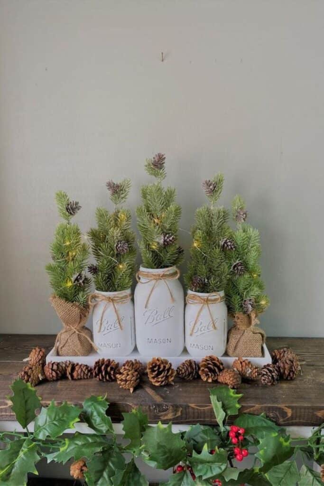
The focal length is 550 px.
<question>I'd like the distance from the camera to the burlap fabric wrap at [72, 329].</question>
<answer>Its depth is about 42.7 inches.</answer>
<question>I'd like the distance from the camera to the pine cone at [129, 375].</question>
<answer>Its depth is about 39.6 inches.</answer>
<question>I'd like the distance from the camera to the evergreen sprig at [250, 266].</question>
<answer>Its depth is about 42.2 inches.</answer>
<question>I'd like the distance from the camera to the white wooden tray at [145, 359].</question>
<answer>Its depth is about 42.3 inches.</answer>
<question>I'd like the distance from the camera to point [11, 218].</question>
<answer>Its depth is about 48.1 inches.</answer>
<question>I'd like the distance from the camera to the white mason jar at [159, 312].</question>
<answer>Its depth is about 41.4 inches.</answer>
